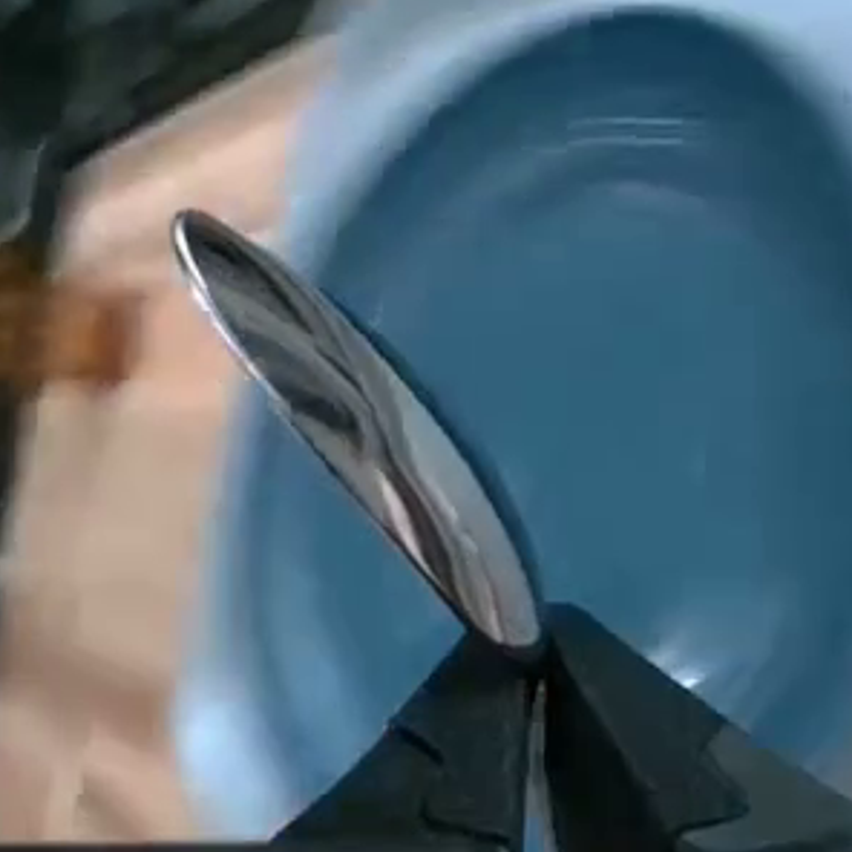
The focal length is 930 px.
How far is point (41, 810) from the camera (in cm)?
53.1
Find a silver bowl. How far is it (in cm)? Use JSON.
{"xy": [496, 605], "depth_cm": 9.7}
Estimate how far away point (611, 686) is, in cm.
8.3
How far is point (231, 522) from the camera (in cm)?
38.6
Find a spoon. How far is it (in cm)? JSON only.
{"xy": [358, 427], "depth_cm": 10.0}
